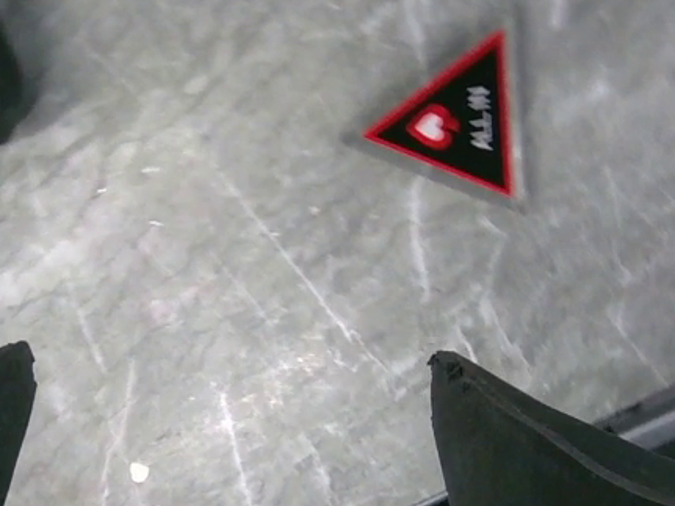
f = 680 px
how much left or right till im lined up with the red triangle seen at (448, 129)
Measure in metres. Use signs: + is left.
-0.073
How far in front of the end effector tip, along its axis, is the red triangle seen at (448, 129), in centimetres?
10.9
